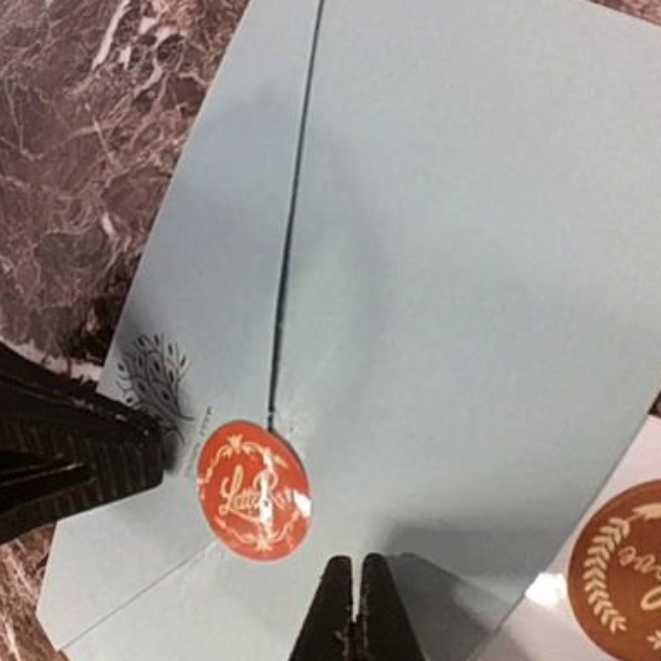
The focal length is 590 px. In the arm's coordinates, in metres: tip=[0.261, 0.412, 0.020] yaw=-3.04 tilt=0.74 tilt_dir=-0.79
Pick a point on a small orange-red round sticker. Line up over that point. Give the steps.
Small orange-red round sticker: at (253, 482)
Where the gripper would land: (376, 564)
Error right in the image ≈ -0.028 m
Error up in the image ≈ 0.013 m
Image right, in the arm's axes = (cos(yaw), sin(yaw)) = (cos(-3.04), sin(-3.04)) = (-0.995, -0.101)
Image up, in the arm's axes = (-sin(yaw), cos(yaw)) = (0.101, -0.995)
Move = error right × image right + error up × image up = -0.028 × (-0.995, -0.101) + 0.013 × (0.101, -0.995) = (0.029, -0.010) m
New position = tip + move = (0.261, 0.412) + (0.029, -0.010) = (0.290, 0.402) m
Length of the move = √(0.029² + (-0.010)²) = 0.031 m
Lined up before the move (within 0.02 m)? 0.031 ≥ 0.02, so no
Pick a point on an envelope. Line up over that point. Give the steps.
Envelope: at (498, 178)
Where the gripper would land: (376, 564)
Error right in the image ≈ 0.024 m
Error up in the image ≈ 0.068 m
Image right, in the arm's axes = (cos(yaw), sin(yaw)) = (cos(-3.04), sin(-3.04)) = (-0.995, -0.101)
Image up, in the arm's axes = (-sin(yaw), cos(yaw)) = (0.101, -0.995)
Move = error right × image right + error up × image up = 0.024 × (-0.995, -0.101) + 0.068 × (0.101, -0.995) = (-0.017, -0.070) m
New position = tip + move = (0.261, 0.412) + (-0.017, -0.070) = (0.244, 0.342) m
Length of the move = √((-0.017)² + (-0.070)²) = 0.072 m
Lined up before the move (within 0.02 m)? 0.072 ≥ 0.02, so no
